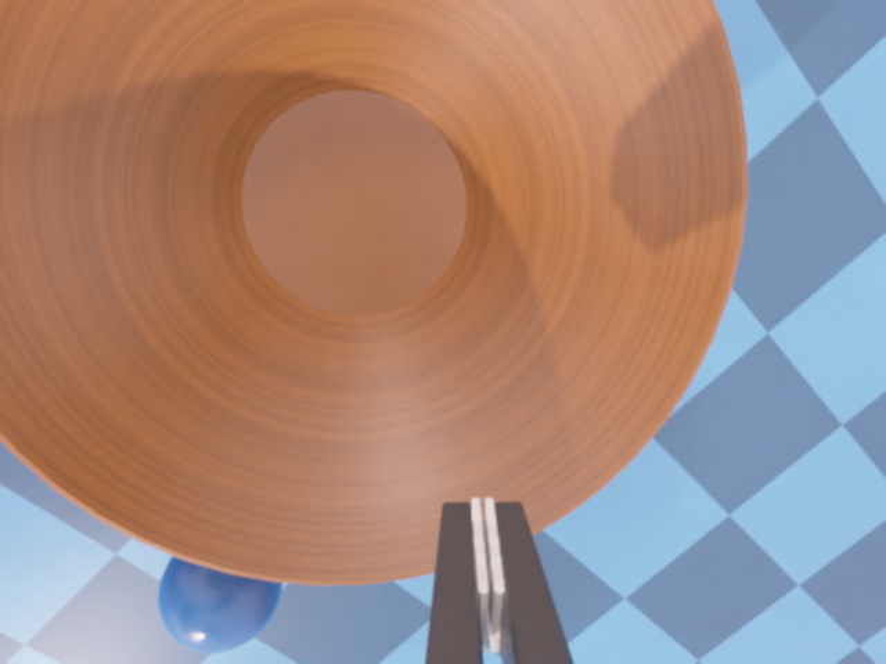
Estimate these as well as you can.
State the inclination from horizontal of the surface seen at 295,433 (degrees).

48

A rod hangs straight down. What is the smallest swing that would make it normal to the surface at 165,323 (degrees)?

47

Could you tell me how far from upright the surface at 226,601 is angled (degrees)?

55

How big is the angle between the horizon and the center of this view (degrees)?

69

